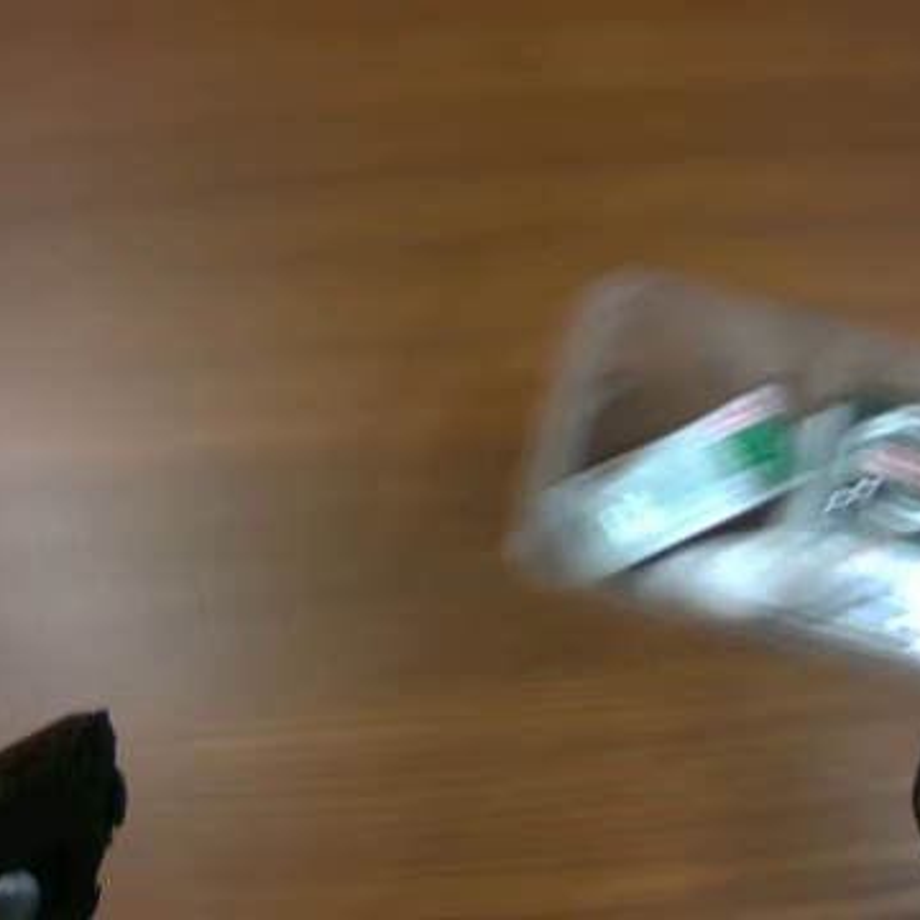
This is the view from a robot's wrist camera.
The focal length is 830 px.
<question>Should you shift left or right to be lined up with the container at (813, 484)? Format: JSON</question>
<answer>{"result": "right"}</answer>
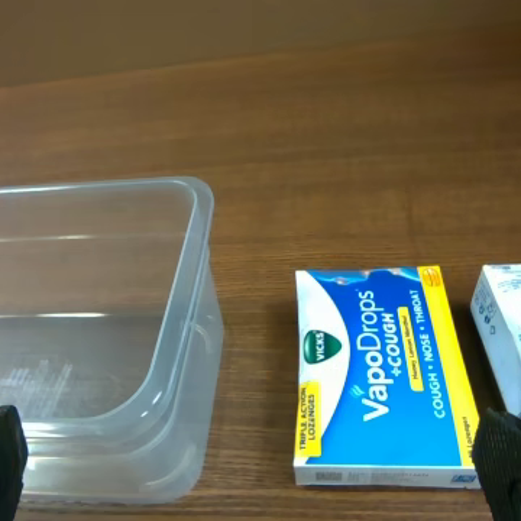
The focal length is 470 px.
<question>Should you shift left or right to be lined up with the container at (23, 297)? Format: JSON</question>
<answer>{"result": "left"}</answer>
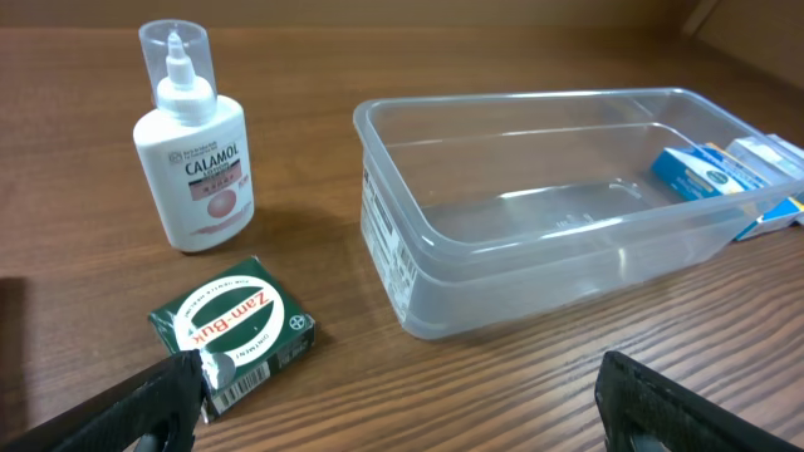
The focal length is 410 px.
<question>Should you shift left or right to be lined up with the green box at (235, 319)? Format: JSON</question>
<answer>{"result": "left"}</answer>
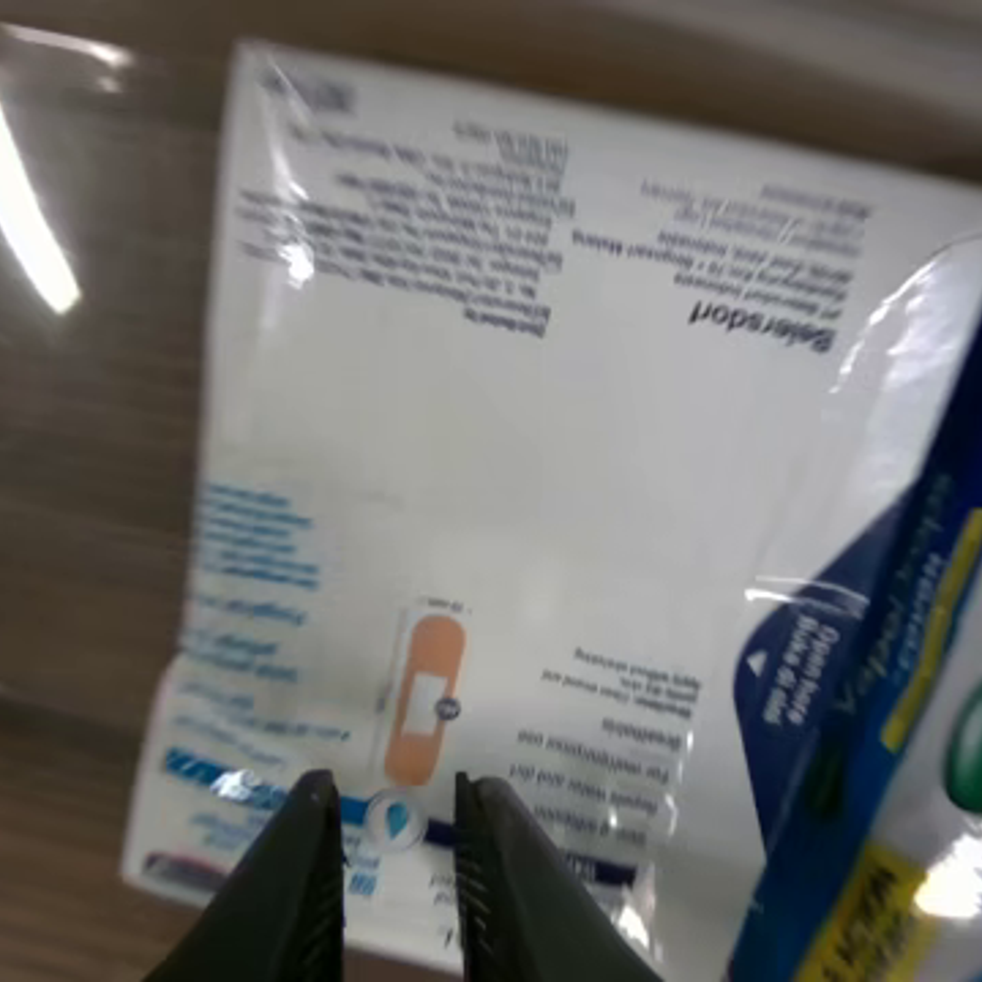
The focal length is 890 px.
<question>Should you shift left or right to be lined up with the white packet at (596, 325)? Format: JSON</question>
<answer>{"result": "right"}</answer>
